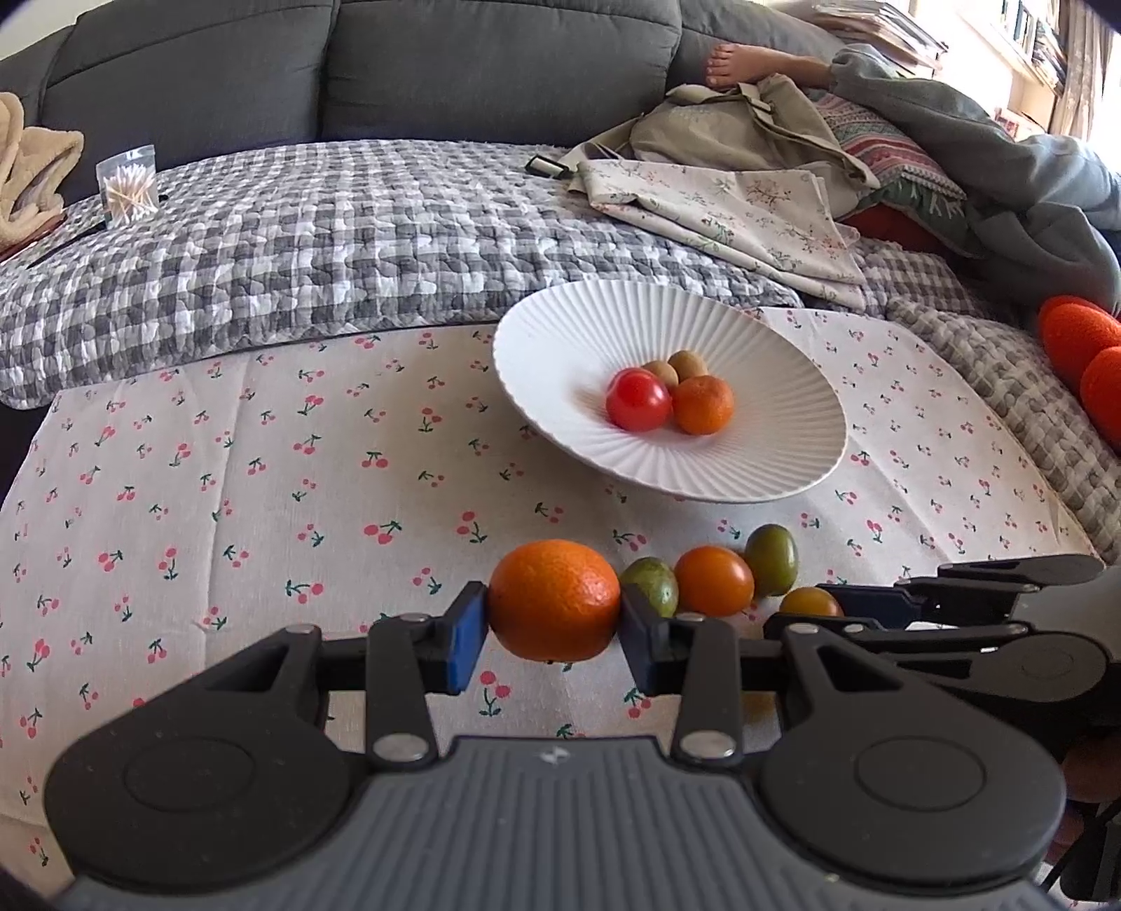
Q: Can you see whether the red tomato at 640,403 or the yellow-orange tomato at 714,577 is farther from the camera?
A: red tomato
Q: Teleop here, how wide is the red tomato at 640,403 so I can set the jaws? Use inches. Number only.
A: 1.5
Q: Exceeds 0.8 inches in width: the mandarin at 554,593?
A: yes
Q: Estimate the distance from the camera to the white ribbed plate at 566,340. Use inches. Number only.
A: 12.7
